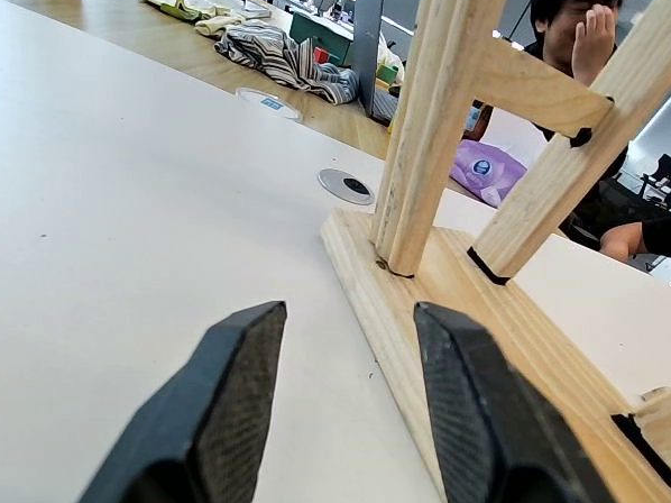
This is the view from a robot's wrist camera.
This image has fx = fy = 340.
What is the distance between the camera and the point at (346, 301) (m)?
Answer: 0.192 m
What is the distance between the camera and the seat board at pixel (466, 287) (m)?
Answer: 0.219 m
What is the distance between the camera and the point at (514, 337) (m)?
Answer: 0.196 m
What is the distance between the camera and the point at (241, 479) (m)?
Answer: 0.065 m
What is the distance between the camera and the point at (578, 179) (m)?
Answer: 0.215 m
